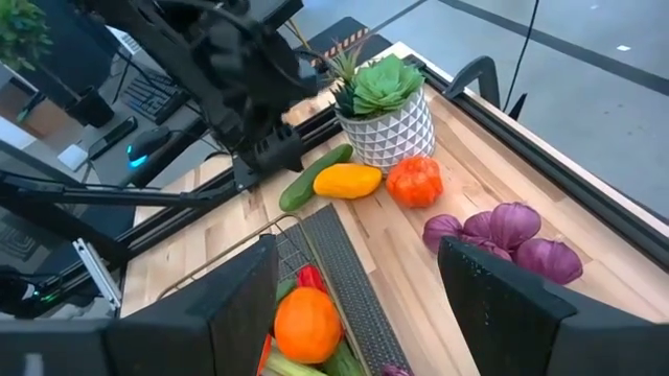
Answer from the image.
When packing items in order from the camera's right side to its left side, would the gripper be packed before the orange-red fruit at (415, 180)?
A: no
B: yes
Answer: A
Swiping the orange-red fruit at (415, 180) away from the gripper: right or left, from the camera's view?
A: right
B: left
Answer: A
